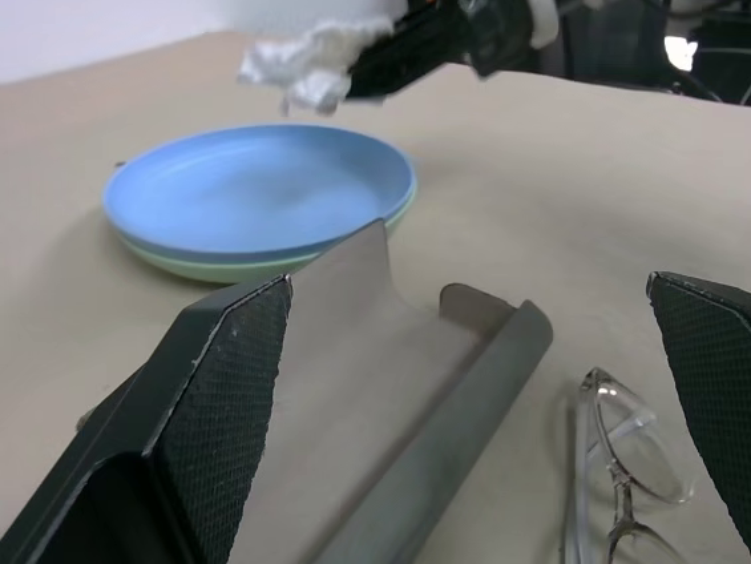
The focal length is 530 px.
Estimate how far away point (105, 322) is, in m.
0.256
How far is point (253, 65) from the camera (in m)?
0.260
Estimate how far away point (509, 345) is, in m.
0.214
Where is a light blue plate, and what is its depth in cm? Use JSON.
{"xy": [261, 192], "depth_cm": 35.5}
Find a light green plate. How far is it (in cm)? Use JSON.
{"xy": [222, 274], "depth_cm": 25.5}
